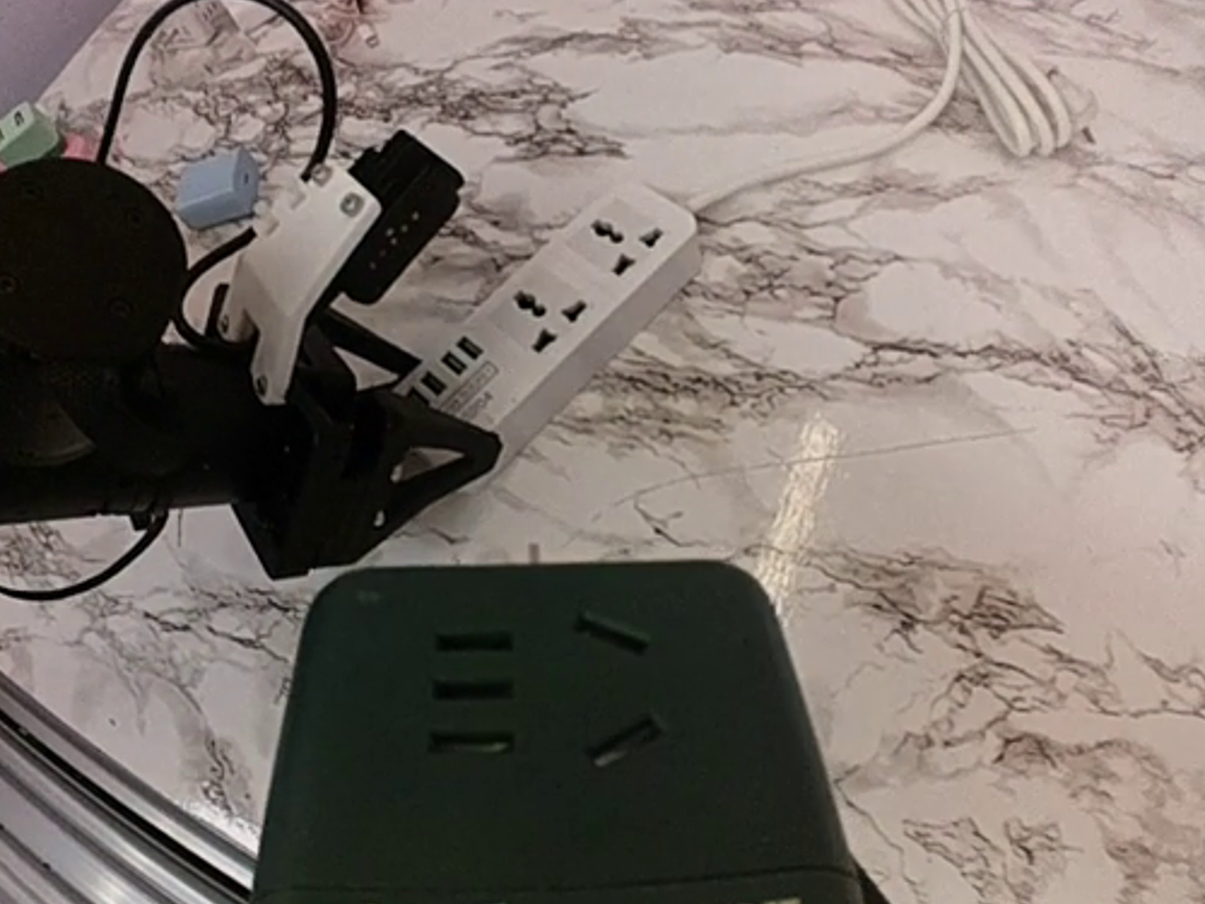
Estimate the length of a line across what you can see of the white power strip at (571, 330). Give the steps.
Real span ≈ 5.7 cm
Edge pixels: (515, 272), (605, 366)
Apparent span = √((605 - 515)² + (366 - 272)²) = 130 px
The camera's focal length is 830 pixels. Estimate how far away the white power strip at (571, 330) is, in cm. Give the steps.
Distance from the camera = focal length × real span / apparent span = 830 × 5.7 / 130 = 36.4 cm
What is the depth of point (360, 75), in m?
0.482
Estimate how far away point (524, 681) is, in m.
0.082
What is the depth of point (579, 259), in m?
0.355
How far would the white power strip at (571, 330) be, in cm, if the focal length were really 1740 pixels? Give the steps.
Distance from the camera = focal length × real span / apparent span = 1740 × 5.7 / 130 = 76.3 cm
